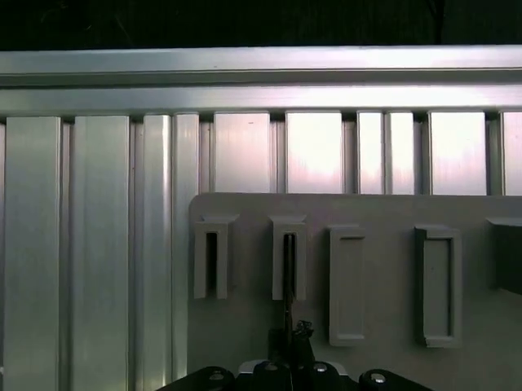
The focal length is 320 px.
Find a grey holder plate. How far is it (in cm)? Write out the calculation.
Position in the image: (401, 274)
Endpoints: (354, 375), (357, 195)
Span in the image = √((357 - 354)² + (375 - 195)²) = 180 px
True span ≈ 9.5 cm
Depth = focal length · true span / span in the image = 320 · 9.5 / 180 = 16.9 cm
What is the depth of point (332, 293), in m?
0.16
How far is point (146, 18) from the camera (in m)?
1.03
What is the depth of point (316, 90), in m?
0.18
